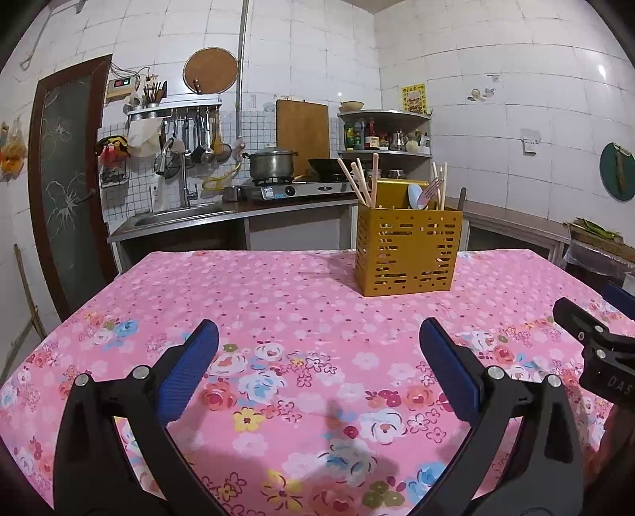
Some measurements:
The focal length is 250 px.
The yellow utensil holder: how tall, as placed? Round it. 5 inches.
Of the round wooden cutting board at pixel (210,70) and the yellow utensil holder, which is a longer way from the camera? The round wooden cutting board.
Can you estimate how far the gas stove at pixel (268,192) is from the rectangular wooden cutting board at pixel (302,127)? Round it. 32 inches.
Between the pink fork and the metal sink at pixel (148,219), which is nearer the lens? The pink fork.
